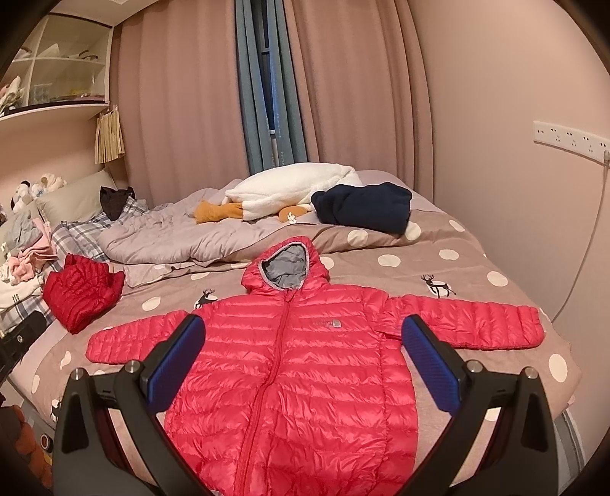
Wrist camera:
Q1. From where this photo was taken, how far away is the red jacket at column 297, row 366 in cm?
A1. 34 centimetres

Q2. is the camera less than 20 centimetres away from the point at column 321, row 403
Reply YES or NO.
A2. NO

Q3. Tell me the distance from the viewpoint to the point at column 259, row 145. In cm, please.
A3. 134 centimetres

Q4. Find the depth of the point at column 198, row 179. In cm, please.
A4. 144 centimetres

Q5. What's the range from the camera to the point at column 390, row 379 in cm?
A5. 30 centimetres

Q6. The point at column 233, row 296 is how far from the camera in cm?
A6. 54 centimetres

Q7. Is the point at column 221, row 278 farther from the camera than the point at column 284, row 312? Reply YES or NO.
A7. YES

